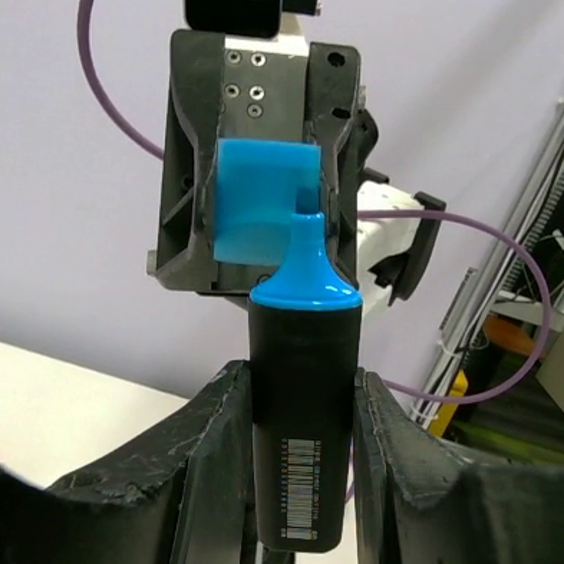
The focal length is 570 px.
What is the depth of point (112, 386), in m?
0.764
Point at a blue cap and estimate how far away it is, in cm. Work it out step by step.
Position in the image: (304, 282)
Edge pixels: (306, 214), (306, 310)
Span in the image = 310 - 214 = 96 px
Actual span ≈ 2.2 cm
Depth = focal length × actual span / span in the image = 570 × 2.2 / 96 = 13.1 cm
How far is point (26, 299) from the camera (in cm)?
78.1
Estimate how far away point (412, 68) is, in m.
0.672
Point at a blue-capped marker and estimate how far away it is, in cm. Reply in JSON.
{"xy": [304, 310], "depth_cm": 12.9}
